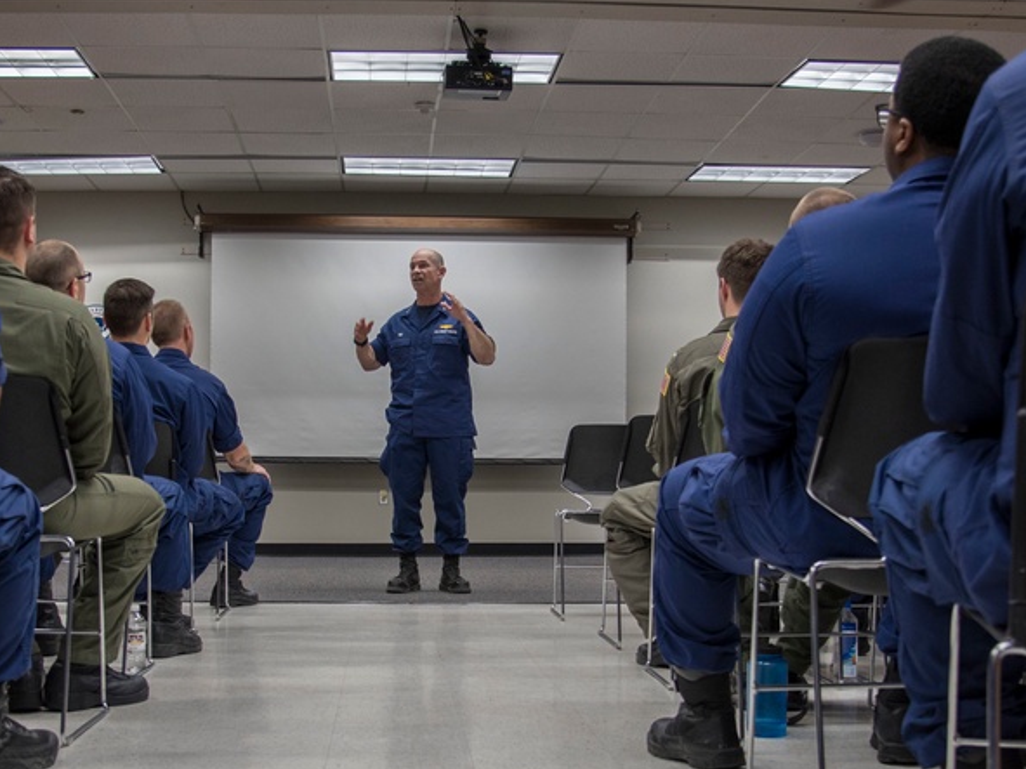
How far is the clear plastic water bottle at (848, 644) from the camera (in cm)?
368.7
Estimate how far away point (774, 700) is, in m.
2.73
